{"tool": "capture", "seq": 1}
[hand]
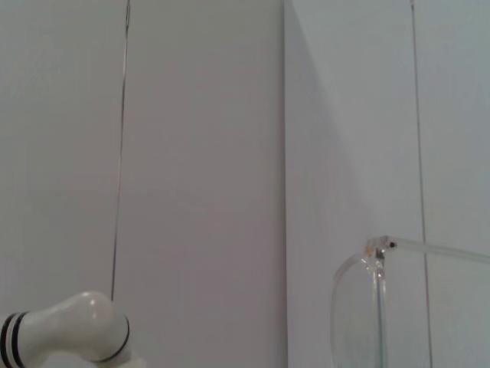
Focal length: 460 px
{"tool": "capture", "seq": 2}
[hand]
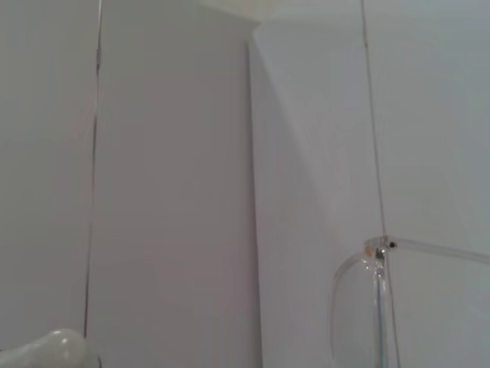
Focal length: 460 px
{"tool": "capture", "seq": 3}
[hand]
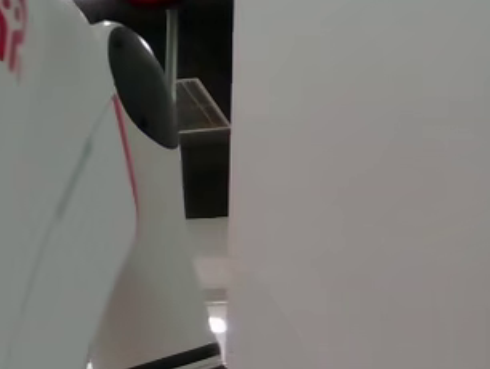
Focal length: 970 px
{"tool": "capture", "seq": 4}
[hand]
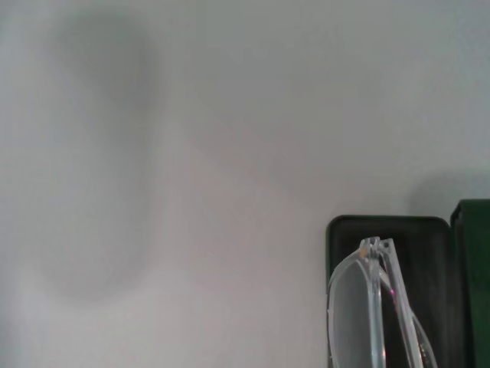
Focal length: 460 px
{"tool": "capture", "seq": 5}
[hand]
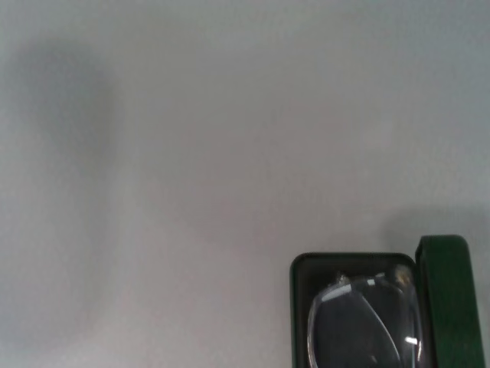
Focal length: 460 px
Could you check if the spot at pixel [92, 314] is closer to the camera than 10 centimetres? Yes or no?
no

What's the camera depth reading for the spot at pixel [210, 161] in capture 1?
100.2 centimetres

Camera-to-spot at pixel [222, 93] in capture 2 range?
111.1 centimetres

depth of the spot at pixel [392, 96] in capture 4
29.8 centimetres

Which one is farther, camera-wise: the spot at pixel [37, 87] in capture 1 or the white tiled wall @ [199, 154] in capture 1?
the white tiled wall @ [199, 154] in capture 1

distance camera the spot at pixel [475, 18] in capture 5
31.6 centimetres

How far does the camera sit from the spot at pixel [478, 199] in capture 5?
28.4 centimetres

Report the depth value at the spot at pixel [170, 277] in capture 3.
51.1 centimetres

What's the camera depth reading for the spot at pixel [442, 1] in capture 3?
89.9 centimetres

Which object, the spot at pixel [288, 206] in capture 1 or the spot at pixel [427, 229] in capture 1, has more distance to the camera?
the spot at pixel [288, 206] in capture 1

